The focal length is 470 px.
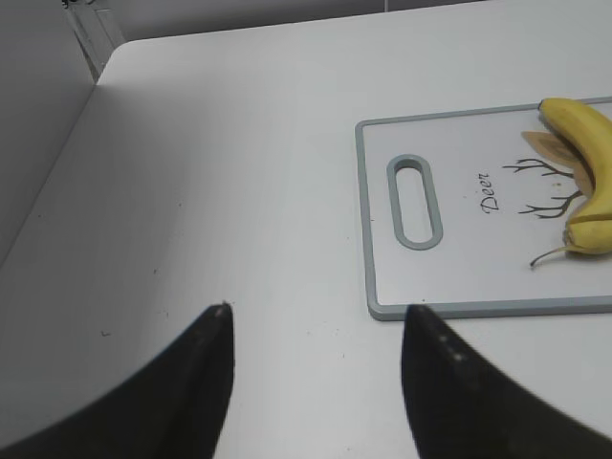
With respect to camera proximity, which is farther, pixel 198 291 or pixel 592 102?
pixel 592 102

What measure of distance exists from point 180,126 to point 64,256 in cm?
19.0

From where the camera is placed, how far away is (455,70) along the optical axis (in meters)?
0.537

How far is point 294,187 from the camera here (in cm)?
45.6

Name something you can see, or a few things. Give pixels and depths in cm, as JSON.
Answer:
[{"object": "cutting board", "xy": [458, 307], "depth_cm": 34.9}]

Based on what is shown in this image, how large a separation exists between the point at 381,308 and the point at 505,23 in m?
0.423

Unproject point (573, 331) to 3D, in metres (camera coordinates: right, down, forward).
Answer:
(0.187, 0.083, 0.332)

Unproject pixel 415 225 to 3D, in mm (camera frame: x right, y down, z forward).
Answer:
(93, 10, 403)

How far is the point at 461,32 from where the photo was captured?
584 millimetres

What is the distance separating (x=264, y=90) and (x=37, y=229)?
0.287 metres

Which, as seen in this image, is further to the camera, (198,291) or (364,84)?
(364,84)

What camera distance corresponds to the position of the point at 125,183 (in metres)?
0.495

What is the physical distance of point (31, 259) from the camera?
1.462ft

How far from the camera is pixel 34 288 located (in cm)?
42.3

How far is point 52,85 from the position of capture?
1.758 ft

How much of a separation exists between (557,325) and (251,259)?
9.46 inches

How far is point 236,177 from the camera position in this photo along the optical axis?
47.7cm
